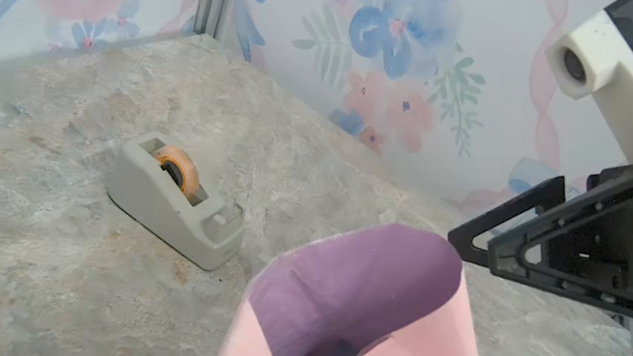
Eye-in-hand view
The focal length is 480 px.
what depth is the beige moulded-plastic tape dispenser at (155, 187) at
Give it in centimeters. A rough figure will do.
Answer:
39 centimeters
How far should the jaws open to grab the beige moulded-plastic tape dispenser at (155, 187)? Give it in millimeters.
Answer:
60 millimeters
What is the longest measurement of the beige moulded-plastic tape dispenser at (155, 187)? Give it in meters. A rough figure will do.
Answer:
0.12 meters
